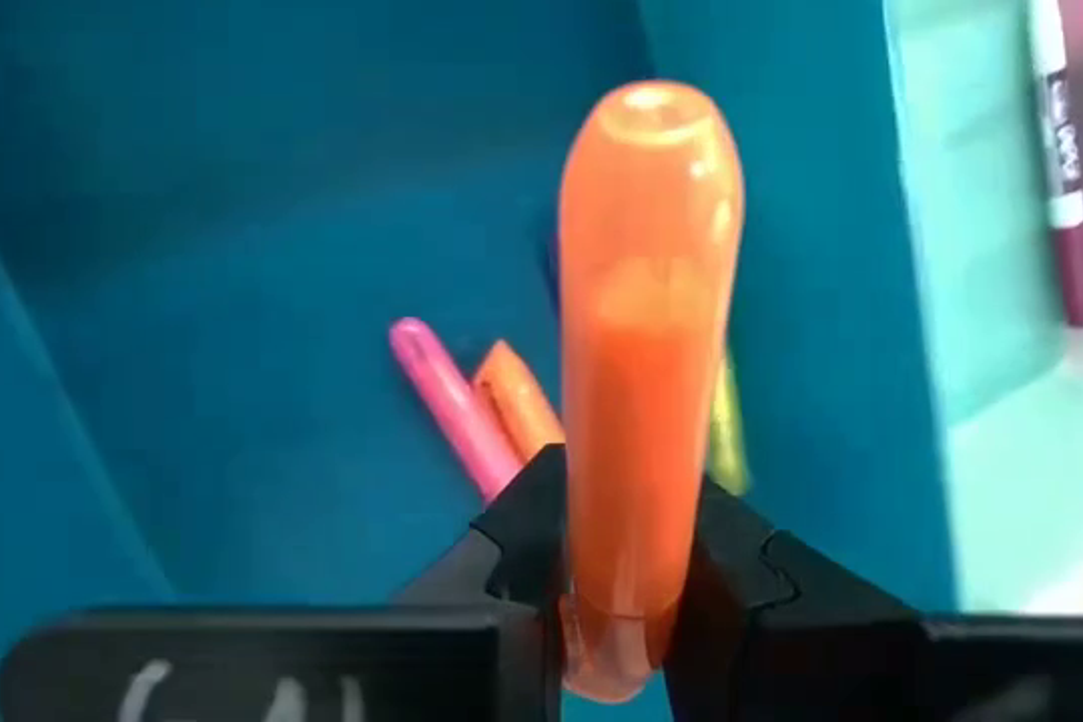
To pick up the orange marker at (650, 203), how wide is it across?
1.3cm
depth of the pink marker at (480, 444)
16.8cm
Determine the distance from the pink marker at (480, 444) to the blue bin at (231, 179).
8.5cm
